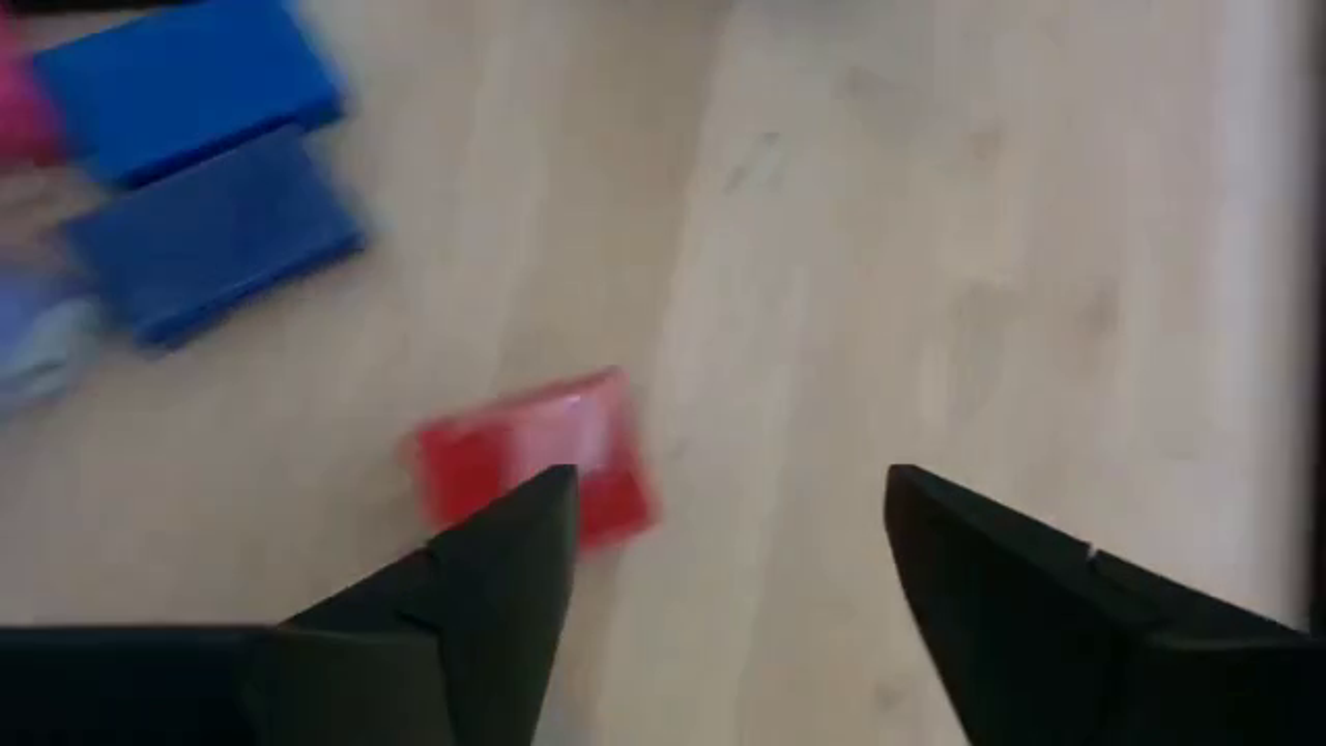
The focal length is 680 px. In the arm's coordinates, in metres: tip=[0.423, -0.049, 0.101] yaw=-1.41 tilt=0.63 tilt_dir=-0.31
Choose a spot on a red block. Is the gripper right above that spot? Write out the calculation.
Red block: pixel (564, 423)
Going straight down, the gripper lands at: (625, 495)
Gap right in the picture ≈ -0.016 m
Gap up in the picture ≈ 0.018 m
Picture right, in the arm's axes = (cos(yaw), sin(yaw)) = (cos(-1.41), sin(-1.41)) = (0.160, -0.987)
Picture up, in the arm's axes = (-sin(yaw), cos(yaw)) = (0.987, 0.160)
Move = gap right × picture right + gap up × picture up = -0.016 × (0.160, -0.987) + 0.018 × (0.987, 0.160) = (0.015, 0.019) m
New position = tip + move = (0.423, -0.049) + (0.015, 0.019) = (0.438, -0.030) m
Distance to move = √(0.015² + 0.019²) = 0.024 m
Lined up (within 0.02 m)? 0.024 ≥ 0.02, so no
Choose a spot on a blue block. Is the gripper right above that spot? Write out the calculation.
Blue block: pixel (237, 224)
Going straight down, the gripper lands at: (625, 495)
Gap right in the picture ≈ -0.095 m
Gap up in the picture ≈ 0.063 m
Picture right, in the arm's axes = (cos(yaw), sin(yaw)) = (cos(-1.41), sin(-1.41)) = (0.160, -0.987)
Picture up, in the arm's axes = (-sin(yaw), cos(yaw)) = (0.987, 0.160)
Move = gap right × picture right + gap up × picture up = -0.095 × (0.160, -0.987) + 0.063 × (0.987, 0.160) = (0.047, 0.104) m
New position = tip + move = (0.423, -0.049) + (0.047, 0.104) = (0.470, 0.055) m
Distance to move = √(0.047² + 0.104²) = 0.114 m
Lined up (within 0.02 m)? 0.114 ≥ 0.02, so no
